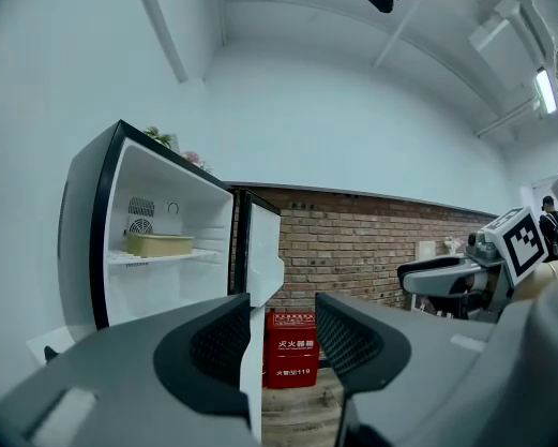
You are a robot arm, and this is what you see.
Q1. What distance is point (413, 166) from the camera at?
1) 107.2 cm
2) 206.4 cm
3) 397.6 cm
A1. 1

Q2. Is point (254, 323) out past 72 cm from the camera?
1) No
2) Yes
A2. 1

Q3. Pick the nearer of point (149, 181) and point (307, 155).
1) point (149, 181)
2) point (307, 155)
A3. 1

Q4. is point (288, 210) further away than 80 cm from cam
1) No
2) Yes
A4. 2

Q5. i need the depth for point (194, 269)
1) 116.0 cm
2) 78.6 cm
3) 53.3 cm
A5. 3

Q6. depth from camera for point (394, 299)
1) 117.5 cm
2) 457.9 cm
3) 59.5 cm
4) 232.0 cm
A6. 1

